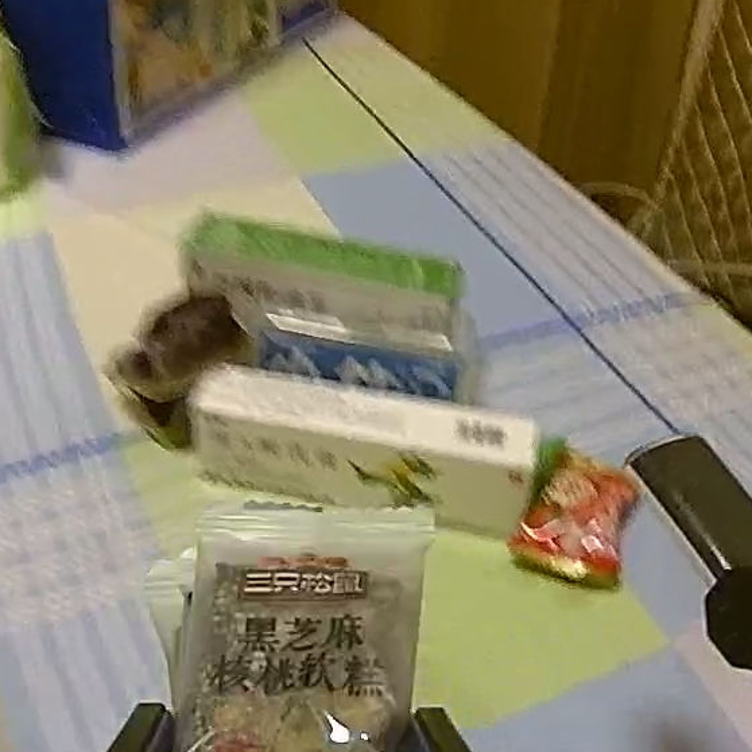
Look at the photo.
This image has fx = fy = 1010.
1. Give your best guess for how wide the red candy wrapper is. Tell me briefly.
35 mm or so.
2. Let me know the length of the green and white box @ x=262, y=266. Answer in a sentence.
I'd put the green and white box @ x=262, y=266 at 117 mm.
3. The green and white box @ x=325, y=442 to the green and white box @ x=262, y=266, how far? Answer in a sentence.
It's about 87 mm.
